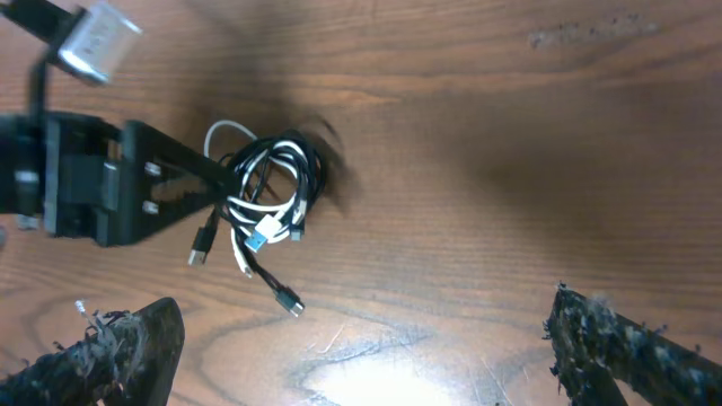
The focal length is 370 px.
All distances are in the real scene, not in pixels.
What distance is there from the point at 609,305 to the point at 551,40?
0.631 feet

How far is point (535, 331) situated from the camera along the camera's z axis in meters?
0.236

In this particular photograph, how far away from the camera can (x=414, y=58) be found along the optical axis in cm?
30.4

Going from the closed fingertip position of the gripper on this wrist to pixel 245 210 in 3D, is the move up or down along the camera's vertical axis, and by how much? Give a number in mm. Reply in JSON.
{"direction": "up", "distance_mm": 28}

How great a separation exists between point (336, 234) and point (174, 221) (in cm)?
12.0

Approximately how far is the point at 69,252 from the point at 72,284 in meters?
0.036

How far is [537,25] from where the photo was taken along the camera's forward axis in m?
0.278

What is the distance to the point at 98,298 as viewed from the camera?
1.153ft

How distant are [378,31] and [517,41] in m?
0.115

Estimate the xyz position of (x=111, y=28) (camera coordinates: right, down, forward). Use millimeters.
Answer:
(-139, -97, 204)

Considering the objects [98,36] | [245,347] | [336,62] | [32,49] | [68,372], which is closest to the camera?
[68,372]

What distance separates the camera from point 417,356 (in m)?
0.254

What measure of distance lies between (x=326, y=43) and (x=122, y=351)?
0.317m

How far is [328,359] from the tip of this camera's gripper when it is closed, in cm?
19.7

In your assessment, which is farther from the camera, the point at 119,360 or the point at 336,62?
the point at 336,62

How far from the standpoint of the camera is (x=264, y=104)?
1.119ft

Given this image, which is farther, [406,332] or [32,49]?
[32,49]

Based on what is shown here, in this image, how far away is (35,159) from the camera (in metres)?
0.192

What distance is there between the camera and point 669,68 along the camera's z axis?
0.802ft

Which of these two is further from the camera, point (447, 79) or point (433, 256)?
point (447, 79)

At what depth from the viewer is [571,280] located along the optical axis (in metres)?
0.235

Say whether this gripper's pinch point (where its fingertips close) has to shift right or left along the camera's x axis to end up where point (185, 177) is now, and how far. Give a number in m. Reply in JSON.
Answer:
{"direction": "left", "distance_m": 0.103}

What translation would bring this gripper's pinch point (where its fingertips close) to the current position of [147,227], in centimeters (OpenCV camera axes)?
(-11.5, -2.1, 10.4)

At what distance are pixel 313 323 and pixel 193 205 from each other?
0.414ft

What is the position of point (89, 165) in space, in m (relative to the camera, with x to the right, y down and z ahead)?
(-0.142, -0.019, 0.193)

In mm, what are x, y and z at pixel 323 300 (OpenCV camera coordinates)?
(-27, 77, 283)

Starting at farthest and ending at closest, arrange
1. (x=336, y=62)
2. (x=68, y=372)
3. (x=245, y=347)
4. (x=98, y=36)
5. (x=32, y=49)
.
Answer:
(x=32, y=49) > (x=336, y=62) > (x=245, y=347) > (x=98, y=36) > (x=68, y=372)
